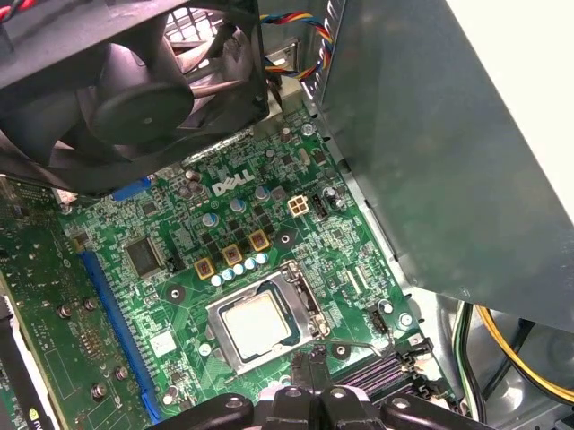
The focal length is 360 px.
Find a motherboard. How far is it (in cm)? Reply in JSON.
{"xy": [174, 291], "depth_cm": 21.6}
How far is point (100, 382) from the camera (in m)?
0.168
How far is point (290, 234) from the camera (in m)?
0.220
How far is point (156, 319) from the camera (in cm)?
21.5
